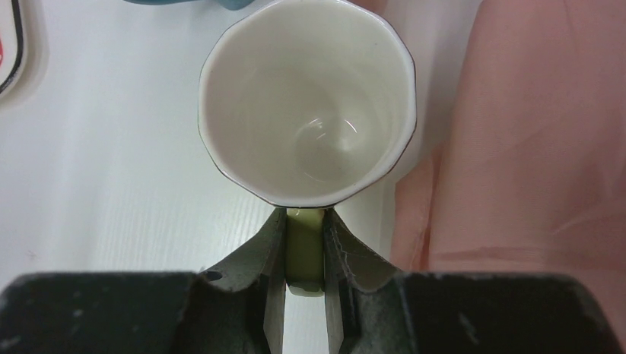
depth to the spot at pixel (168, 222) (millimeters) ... 253
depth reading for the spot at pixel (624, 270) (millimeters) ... 132
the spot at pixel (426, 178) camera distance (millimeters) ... 191
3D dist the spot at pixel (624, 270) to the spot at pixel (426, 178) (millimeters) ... 91
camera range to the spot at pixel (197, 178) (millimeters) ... 254
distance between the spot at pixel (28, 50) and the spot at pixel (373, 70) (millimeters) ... 331
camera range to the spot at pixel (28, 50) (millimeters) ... 295
